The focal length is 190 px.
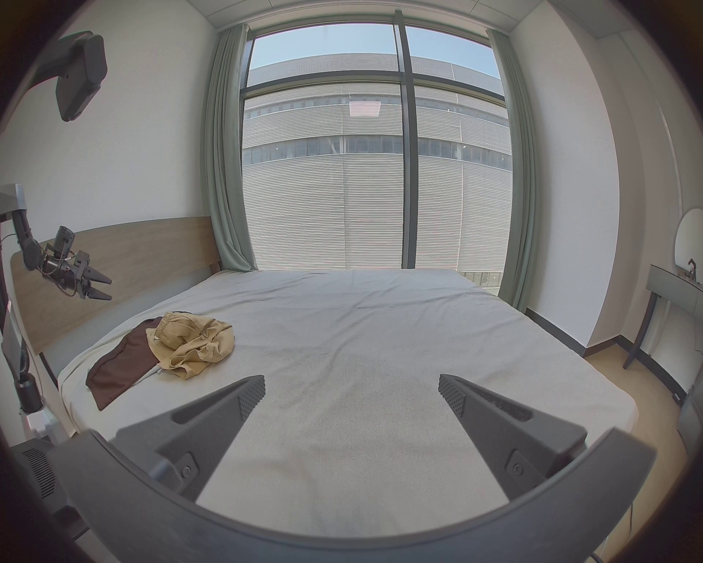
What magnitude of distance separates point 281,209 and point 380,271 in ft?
3.10

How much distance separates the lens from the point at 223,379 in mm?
405

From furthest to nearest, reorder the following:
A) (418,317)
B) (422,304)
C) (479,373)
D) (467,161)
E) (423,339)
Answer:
(467,161)
(422,304)
(418,317)
(423,339)
(479,373)

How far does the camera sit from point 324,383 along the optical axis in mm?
420

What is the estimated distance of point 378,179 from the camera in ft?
4.62

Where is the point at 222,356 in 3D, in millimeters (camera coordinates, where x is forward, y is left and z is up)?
(457, 368, -211)

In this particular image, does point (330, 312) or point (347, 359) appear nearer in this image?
point (347, 359)

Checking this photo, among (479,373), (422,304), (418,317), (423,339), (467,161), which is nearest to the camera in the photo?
(479,373)

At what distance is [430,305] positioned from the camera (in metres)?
0.82

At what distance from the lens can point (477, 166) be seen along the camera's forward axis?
48.96 inches

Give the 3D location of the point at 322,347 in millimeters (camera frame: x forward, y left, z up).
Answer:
(555, 85, -197)

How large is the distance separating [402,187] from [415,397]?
150.3 cm

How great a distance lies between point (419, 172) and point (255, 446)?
5.563 ft

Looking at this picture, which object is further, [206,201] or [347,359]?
[206,201]

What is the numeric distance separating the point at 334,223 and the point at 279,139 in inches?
34.27

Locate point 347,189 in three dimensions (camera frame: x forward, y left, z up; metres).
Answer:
(1.427, 0.025, 0.738)

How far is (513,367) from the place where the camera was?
0.40m

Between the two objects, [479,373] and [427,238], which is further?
[427,238]

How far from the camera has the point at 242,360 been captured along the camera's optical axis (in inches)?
19.03

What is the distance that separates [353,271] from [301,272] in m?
0.39

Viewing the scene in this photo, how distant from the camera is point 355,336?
24.01 inches

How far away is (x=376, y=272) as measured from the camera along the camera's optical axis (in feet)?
4.42

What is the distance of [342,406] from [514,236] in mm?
1779
